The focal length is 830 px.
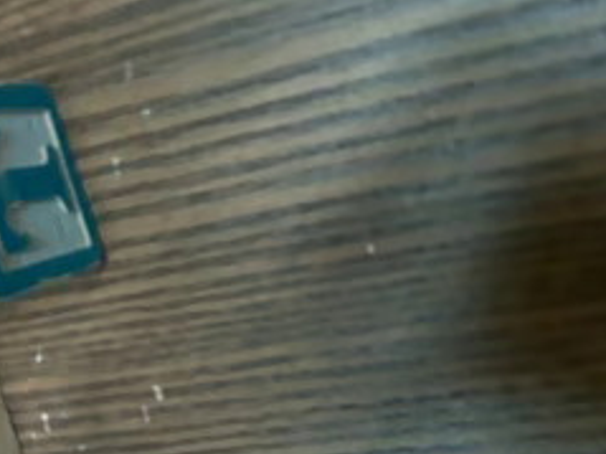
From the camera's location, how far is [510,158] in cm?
11.4

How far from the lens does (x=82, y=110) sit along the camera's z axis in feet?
0.427

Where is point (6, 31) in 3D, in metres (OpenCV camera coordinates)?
(-0.048, -0.031, 0.132)

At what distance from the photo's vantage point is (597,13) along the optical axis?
108mm

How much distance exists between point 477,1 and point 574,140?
0.076ft

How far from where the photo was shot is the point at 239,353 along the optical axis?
0.424ft

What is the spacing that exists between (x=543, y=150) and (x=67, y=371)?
84 mm

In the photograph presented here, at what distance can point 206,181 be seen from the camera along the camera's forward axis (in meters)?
0.126

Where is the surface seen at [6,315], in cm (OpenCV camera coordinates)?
(-5.0, 1.5, 14.0)

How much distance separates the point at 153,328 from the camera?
0.435 ft

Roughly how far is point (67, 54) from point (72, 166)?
1.8 cm

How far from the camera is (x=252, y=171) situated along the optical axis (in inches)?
4.89

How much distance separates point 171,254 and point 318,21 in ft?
0.140

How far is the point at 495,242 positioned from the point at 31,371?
3.15 inches

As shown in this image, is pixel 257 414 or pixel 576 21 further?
pixel 257 414

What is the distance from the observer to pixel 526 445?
12.0 centimetres

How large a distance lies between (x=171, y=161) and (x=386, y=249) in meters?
0.036

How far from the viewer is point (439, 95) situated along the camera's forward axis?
0.378 feet

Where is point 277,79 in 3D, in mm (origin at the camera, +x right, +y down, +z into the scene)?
(-4, -22, 121)

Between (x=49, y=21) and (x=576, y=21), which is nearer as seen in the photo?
(x=576, y=21)
